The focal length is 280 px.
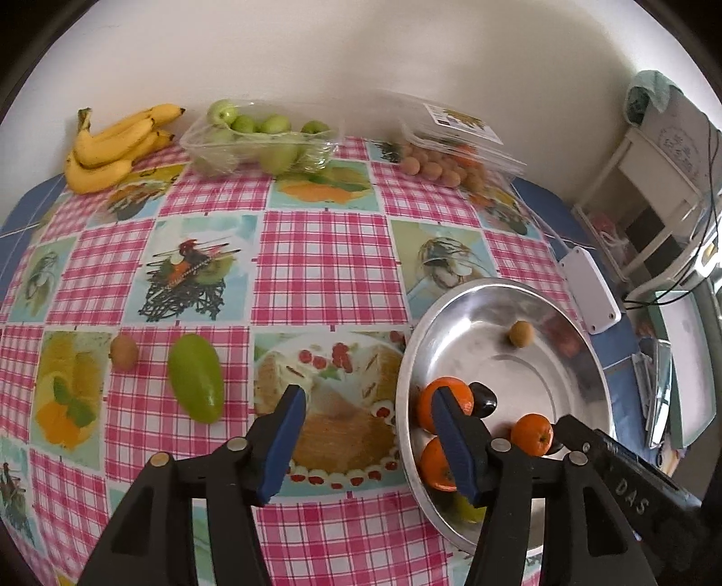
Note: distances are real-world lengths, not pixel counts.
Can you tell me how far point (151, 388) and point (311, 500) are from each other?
0.13 meters

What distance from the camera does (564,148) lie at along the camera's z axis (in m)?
0.36

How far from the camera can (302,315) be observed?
201 millimetres

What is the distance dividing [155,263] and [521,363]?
34.3 cm

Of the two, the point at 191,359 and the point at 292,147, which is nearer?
the point at 191,359

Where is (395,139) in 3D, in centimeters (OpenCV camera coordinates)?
(4.5, -26.5, 34.9)

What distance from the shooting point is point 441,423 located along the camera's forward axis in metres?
0.10

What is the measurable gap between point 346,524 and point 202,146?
13.49 inches

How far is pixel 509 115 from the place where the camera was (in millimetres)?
324

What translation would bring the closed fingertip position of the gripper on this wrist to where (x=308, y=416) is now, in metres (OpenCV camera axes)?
(-0.036, 0.029, 0.038)

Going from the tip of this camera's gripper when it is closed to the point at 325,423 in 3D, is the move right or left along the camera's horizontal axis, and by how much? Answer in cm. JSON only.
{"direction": "left", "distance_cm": 2.6}

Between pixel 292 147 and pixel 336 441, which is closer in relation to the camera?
pixel 336 441

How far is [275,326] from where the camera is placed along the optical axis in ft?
0.63

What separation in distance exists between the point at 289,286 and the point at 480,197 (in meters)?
0.30

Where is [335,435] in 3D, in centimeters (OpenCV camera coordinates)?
(-2.0, 7.6, 16.6)

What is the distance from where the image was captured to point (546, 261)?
0.31m

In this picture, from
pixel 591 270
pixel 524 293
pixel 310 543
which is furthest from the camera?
pixel 591 270

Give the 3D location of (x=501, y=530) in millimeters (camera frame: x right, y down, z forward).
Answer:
(30, 47, 42)

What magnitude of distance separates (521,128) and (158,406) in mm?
604

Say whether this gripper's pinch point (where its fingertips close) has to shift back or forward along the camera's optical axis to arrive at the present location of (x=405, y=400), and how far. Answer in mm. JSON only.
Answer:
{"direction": "forward", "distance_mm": 25}

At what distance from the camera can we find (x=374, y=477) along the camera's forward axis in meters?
0.16

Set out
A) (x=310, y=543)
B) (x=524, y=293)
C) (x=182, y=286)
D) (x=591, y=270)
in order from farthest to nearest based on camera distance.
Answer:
(x=591, y=270) > (x=524, y=293) > (x=182, y=286) > (x=310, y=543)

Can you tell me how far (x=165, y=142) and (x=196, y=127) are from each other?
116 mm

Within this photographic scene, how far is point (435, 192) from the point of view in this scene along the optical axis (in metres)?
0.32

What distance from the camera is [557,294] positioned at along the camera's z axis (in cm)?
28.4

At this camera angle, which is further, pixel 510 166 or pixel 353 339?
pixel 510 166

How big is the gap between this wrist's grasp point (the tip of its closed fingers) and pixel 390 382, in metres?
0.06
